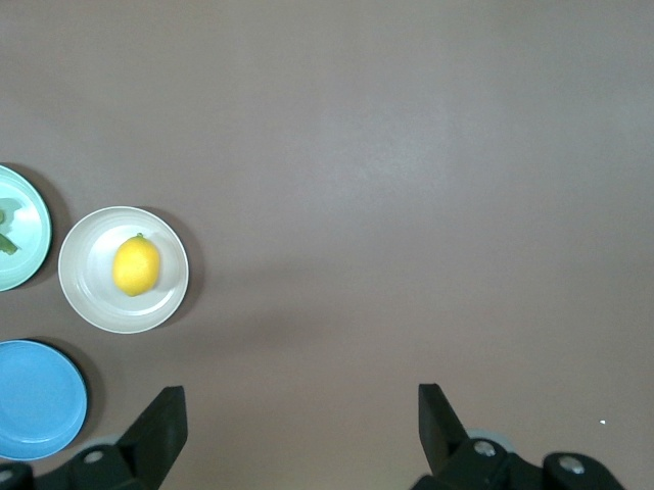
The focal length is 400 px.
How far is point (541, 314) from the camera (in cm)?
64.5
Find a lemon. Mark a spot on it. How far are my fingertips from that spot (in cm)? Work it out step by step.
Where the fingertips would meet: pixel (303, 390), depth: about 16.4 cm
Lemon: pixel (137, 265), depth: about 56.4 cm
Ahead = object depth - fingertip depth = 56.4 - 16.4 = 40.0 cm
Right of the fingertips: about -26.4 cm
Down from the fingertips: about -3.2 cm
Distance = sqrt(ahead^2 + right^2 + down^2) = sqrt(40.0^2 + (-26.4)^2 + (-3.2)^2) = 48.0 cm
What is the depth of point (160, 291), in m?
0.625
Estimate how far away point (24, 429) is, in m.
0.644
